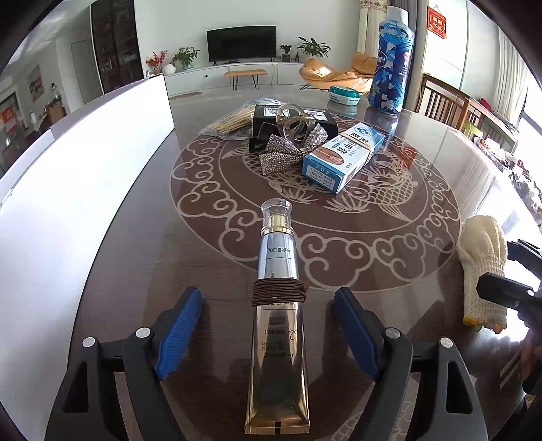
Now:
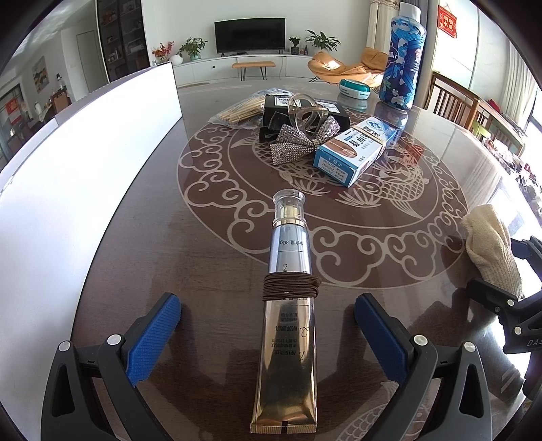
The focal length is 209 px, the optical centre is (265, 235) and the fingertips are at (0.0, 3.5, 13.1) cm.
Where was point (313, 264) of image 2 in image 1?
[301, 270]
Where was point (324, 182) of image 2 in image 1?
[312, 190]
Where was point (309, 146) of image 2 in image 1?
[297, 154]
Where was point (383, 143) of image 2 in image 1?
[371, 148]
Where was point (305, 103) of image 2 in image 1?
[293, 113]
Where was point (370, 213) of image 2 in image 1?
[358, 218]
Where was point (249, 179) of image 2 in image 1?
[239, 189]
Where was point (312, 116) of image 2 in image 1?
[300, 125]
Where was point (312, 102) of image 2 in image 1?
[300, 111]
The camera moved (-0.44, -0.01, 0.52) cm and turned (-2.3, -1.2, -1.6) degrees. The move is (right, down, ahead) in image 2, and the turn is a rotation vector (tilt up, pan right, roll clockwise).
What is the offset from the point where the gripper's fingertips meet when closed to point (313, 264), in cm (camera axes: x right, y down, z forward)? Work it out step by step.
Match in image 1: (301, 270)
Lens distortion: small
Corrected for the turn = (301, 270) rotated by (2.3, 1.2, 1.6) degrees = (304, 263)
Parallax in x = 304 - 313 = -9 px, too small to triangulate
Depth ~ 13.0 cm
Right of the camera = (x - centre x) * depth / focal length = (313 - 265) * 13.0 / 209 = 3.0 cm
Down from the camera = (y - centre y) * depth / focal length = (264 - 235) * 13.0 / 209 = 1.8 cm
From the fingertips = (right, down, depth) - fingertips = (3.0, 1.8, 13.0) - (0.0, 3.5, 13.1) = (3.0, -1.7, -0.1) cm
Between the fingers? maybe
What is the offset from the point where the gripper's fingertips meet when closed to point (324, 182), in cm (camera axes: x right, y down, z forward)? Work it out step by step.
Match in image 1: (312, 190)
Lens distortion: small
Corrected for the turn = (312, 190) rotated by (2.3, 1.2, 1.6) degrees = (318, 182)
Parallax in x = 318 - 324 = -6 px, too small to triangulate
Depth ~ 17.8 cm
Right of the camera ~ 5.3 cm
Down from the camera ~ -4.7 cm
From the fingertips = (right, down, depth) - fingertips = (5.3, -4.7, 17.8) - (0.0, 3.5, 13.1) = (5.3, -8.2, 4.7) cm
Between the fingers? no
